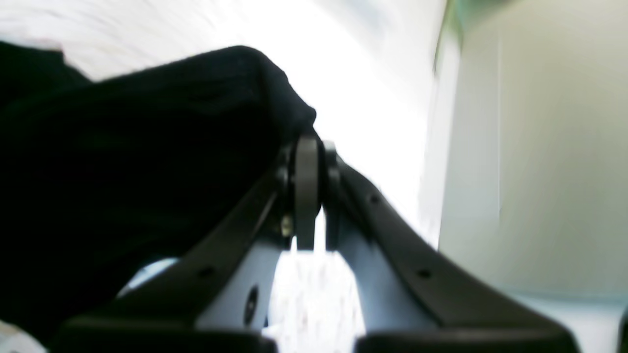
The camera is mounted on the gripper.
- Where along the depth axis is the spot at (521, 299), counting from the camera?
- 32.0cm
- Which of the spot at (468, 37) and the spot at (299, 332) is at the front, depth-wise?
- The spot at (299, 332)
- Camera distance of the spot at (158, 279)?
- 5.4cm
